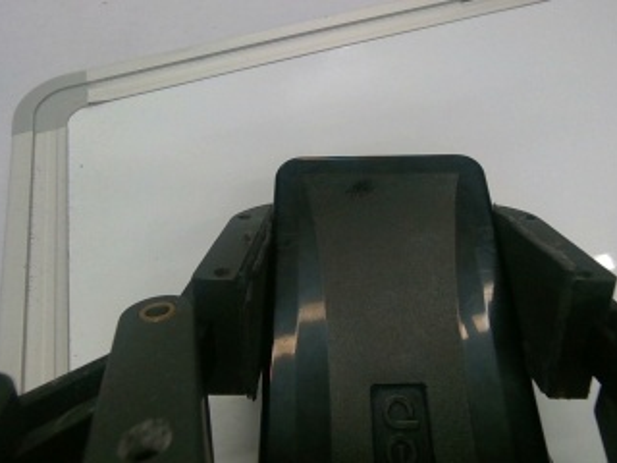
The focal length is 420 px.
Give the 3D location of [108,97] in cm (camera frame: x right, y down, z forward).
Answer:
(-7.1, -4.8, 15.4)

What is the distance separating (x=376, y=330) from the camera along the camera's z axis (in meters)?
0.077

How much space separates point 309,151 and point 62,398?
99 mm

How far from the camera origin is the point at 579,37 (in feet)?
0.508

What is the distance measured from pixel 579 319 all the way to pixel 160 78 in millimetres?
152

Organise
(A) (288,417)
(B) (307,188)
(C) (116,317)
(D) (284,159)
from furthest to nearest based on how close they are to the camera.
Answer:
(D) (284,159)
(C) (116,317)
(B) (307,188)
(A) (288,417)

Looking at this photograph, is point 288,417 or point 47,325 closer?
point 288,417

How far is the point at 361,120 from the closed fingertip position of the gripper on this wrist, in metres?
0.053

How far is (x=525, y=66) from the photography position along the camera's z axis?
151mm

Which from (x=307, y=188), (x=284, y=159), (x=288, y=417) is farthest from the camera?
(x=284, y=159)

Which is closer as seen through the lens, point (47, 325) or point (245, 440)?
point (245, 440)

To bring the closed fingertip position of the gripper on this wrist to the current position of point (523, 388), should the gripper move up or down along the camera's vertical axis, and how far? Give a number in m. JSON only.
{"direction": "down", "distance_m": 0.026}

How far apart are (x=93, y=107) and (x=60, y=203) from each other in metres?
0.041

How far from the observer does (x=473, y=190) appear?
93 mm

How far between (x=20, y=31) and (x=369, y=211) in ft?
0.646

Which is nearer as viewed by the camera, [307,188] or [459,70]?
[307,188]

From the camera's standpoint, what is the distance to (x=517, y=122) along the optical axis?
14.0 centimetres

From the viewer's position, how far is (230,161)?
0.463 ft

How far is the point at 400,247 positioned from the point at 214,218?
66mm

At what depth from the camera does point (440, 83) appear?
0.150 m

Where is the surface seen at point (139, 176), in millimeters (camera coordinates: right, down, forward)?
(-55, -18, 140)

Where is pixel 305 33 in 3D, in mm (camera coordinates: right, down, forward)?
(-1, -76, 162)

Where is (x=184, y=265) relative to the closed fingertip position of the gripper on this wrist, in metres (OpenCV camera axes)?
(-0.054, 0.008, 0.015)

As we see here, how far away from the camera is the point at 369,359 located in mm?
75

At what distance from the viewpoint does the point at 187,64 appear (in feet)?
0.521

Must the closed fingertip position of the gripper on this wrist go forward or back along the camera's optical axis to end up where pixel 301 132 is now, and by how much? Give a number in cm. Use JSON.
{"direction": "forward", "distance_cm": 3.4}

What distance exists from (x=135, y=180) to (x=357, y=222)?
0.277 ft
